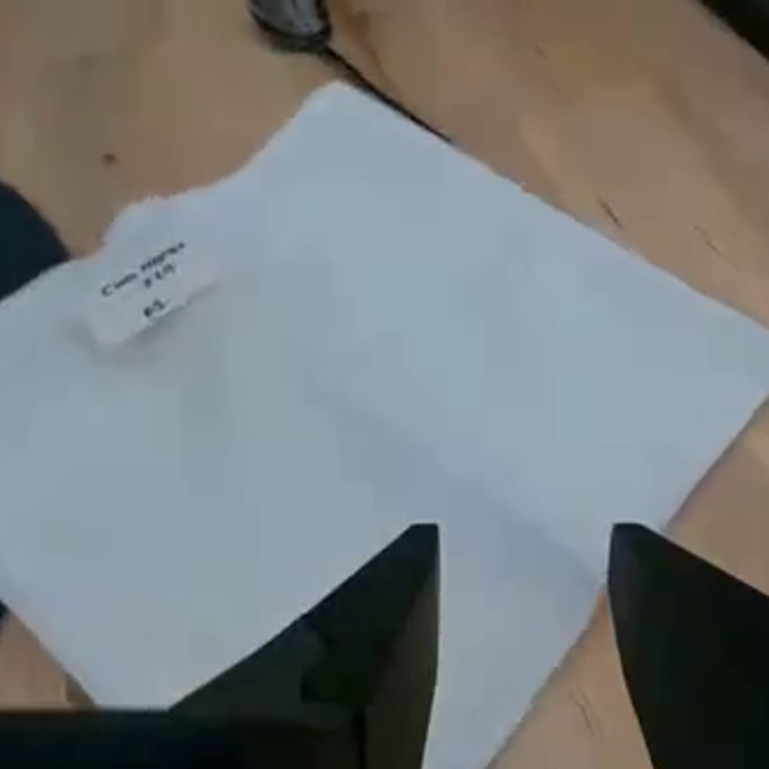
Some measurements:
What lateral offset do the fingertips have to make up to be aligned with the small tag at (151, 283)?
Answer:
left: 13.0 cm
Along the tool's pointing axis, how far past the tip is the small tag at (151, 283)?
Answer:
20.2 cm
